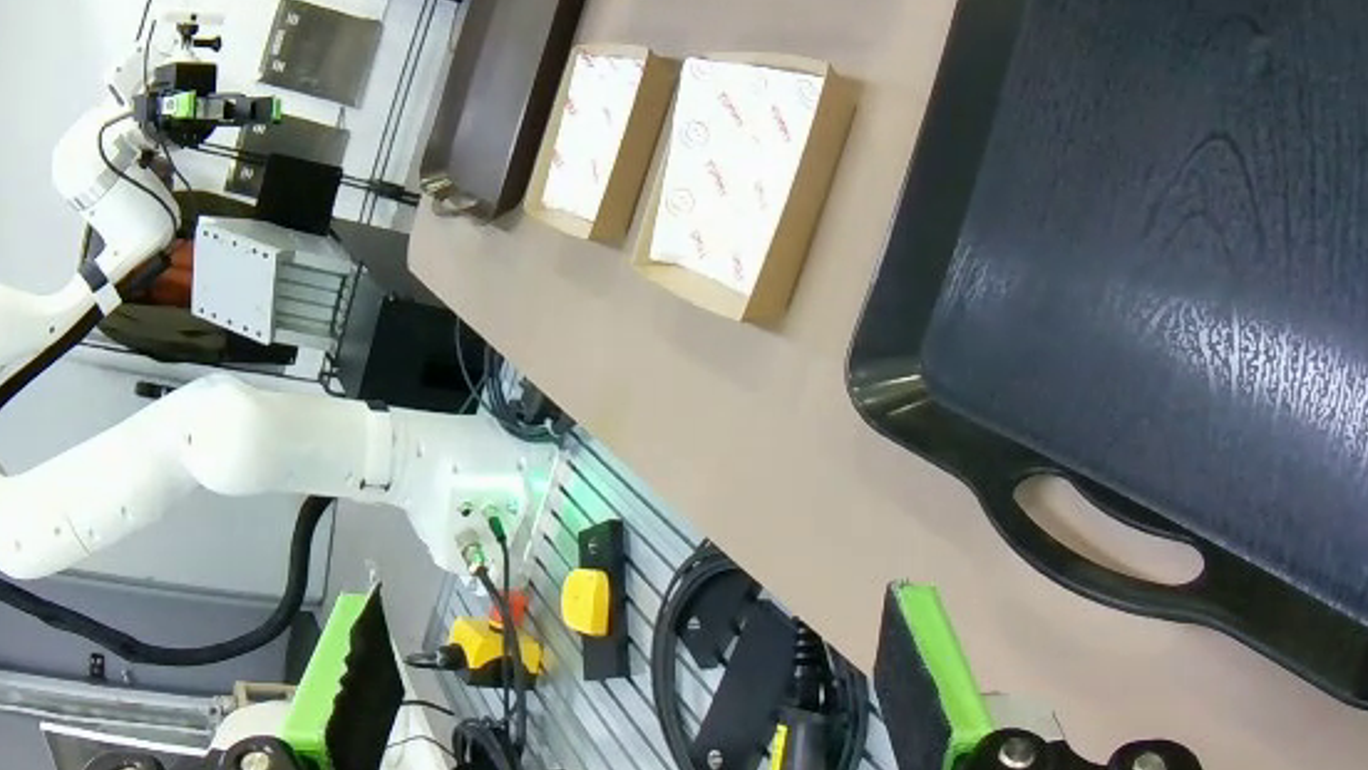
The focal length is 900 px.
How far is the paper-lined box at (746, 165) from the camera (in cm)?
53.2
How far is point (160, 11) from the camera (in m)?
3.372
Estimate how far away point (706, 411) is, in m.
0.532
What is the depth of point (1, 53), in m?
3.043
